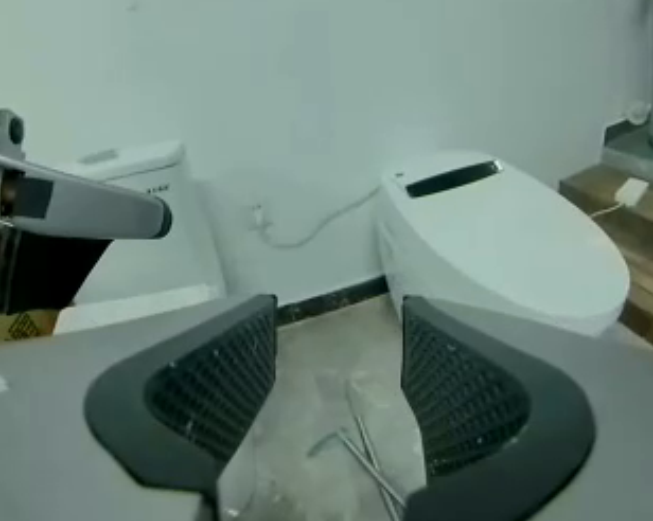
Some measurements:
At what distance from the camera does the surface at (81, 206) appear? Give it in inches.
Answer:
5.1
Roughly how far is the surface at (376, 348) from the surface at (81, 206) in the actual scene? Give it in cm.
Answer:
97.8
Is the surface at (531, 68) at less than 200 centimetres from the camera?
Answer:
Yes.
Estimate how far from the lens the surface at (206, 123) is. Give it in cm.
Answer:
71.0
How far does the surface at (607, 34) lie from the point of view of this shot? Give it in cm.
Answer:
86.7
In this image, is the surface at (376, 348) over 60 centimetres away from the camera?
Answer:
Yes.
